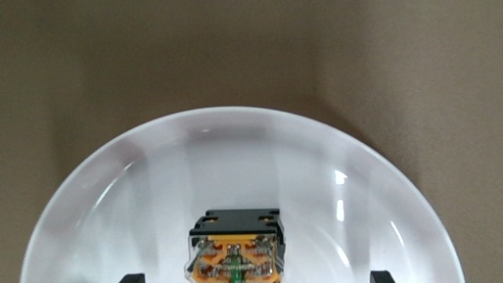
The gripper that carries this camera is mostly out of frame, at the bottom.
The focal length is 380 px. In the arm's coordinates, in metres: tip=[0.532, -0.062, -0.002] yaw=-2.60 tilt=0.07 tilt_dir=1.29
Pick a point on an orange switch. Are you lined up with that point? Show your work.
Orange switch: at (237, 270)
Going straight down, the gripper lands at: (258, 278)
Offset right in the image ~ -0.003 m
Offset up in the image ~ 0.020 m
Image right, in the arm's axes = (cos(yaw), sin(yaw)) = (cos(-2.60), sin(-2.60)) = (-0.857, -0.516)
Image up, in the arm's axes = (-sin(yaw), cos(yaw)) = (0.516, -0.857)
Move = offset right * image right + offset up * image up = -0.003 * (-0.857, -0.516) + 0.020 * (0.516, -0.857) = (0.013, -0.016) m
Goal = tip + move = (0.532, -0.062) + (0.013, -0.016) = (0.545, -0.078) m
Length of the move = sqrt(0.013**2 + (-0.016)**2) = 0.021 m
Lined up (within 0.02 m)? 0.021 >= 0.02, so no
